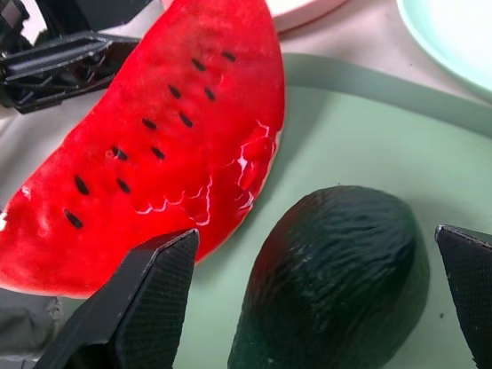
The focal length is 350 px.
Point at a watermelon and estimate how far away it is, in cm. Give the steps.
Position in the image: (170, 154)
Endpoints: (56, 295), (275, 29)
Size in pixels = √((275 − 56)² + (295 − 29)²) = 345 px
True size ≈ 15.2 cm
Depth = focal length × true size ÷ size in pixels = 350 × 15.2 ÷ 345 = 15.4 cm
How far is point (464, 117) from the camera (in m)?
0.16
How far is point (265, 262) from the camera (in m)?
0.11
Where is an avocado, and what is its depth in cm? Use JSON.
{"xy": [336, 294], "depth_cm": 9.7}
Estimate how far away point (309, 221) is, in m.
0.11
